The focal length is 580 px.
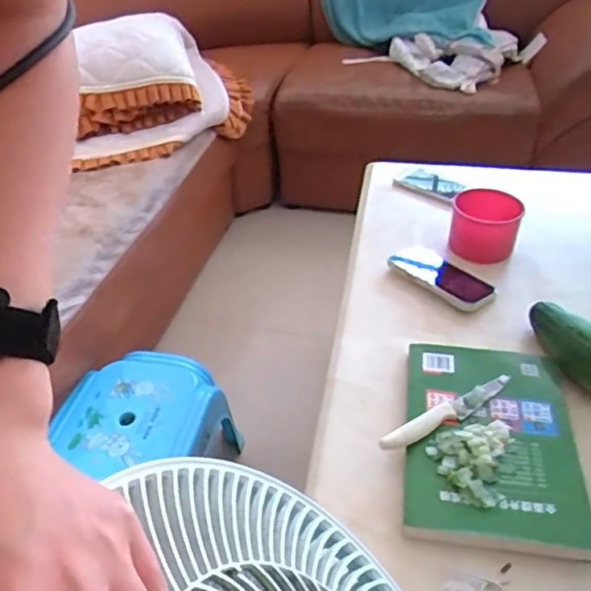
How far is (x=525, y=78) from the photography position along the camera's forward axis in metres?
1.38

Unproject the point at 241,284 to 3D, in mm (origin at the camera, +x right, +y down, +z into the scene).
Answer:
(-152, -31, 1660)

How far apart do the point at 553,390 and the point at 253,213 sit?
48.30 inches

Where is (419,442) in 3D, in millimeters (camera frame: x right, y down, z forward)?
(121, 144, 574)

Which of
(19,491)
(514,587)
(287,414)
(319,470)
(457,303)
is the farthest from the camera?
(287,414)

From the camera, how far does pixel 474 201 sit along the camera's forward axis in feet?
2.58

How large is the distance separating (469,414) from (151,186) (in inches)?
33.22

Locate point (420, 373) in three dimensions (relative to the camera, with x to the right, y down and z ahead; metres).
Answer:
(0.140, 0.087, 0.651)

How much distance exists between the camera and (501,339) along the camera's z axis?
695 millimetres

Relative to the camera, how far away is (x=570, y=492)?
0.53 metres

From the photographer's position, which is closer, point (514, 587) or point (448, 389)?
point (514, 587)

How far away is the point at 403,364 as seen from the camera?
696 mm

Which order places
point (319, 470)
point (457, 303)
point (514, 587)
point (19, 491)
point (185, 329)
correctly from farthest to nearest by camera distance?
point (185, 329), point (457, 303), point (319, 470), point (514, 587), point (19, 491)

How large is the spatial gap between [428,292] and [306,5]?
1.31m

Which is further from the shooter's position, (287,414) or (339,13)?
(339,13)

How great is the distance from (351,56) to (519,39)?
494mm

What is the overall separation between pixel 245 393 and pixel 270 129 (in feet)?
2.38

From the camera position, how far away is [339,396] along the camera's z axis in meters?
0.66

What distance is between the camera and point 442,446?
0.57m

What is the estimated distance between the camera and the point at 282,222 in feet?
5.40

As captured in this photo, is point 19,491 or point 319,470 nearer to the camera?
point 19,491

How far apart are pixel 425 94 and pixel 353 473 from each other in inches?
45.97

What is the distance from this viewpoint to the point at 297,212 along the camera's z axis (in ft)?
5.32
